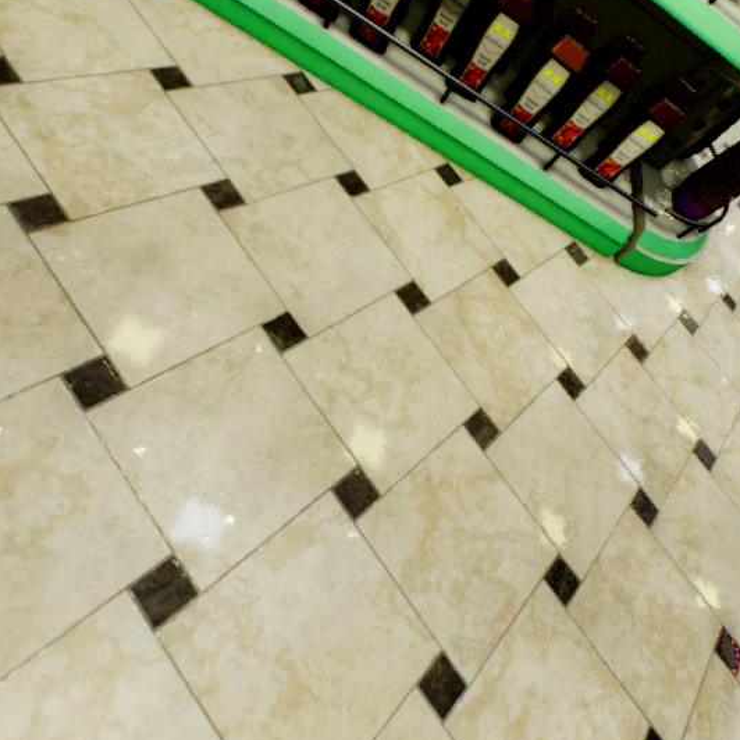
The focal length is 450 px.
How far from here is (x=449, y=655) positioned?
1.03m

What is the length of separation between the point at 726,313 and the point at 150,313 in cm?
249

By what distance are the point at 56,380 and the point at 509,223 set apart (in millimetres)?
1571

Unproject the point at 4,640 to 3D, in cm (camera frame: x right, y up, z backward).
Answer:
(-60, -44, -72)

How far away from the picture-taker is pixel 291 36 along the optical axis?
4.88 ft

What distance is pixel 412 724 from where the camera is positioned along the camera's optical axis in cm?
94

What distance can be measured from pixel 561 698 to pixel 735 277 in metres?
2.29

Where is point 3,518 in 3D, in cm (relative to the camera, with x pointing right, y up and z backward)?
(-66, -26, -78)

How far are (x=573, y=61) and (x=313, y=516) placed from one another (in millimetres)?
1582

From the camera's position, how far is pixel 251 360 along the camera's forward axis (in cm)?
108

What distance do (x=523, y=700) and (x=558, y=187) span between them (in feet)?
5.37

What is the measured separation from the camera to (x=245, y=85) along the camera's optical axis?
4.66 ft

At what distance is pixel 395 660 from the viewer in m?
0.97

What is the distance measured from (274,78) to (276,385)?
44.2 inches

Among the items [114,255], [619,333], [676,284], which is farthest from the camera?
[676,284]

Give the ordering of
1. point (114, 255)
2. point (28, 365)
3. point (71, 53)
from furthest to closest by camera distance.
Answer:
point (71, 53), point (114, 255), point (28, 365)

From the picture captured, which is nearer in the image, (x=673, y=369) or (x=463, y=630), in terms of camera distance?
(x=463, y=630)

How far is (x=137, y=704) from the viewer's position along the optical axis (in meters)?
0.77

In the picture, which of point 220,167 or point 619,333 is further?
point 619,333

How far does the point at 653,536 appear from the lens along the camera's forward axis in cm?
143

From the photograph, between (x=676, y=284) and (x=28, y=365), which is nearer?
(x=28, y=365)

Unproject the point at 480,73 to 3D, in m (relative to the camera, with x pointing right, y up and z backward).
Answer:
(0.39, 1.06, -1.57)

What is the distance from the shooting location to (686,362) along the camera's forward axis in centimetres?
187
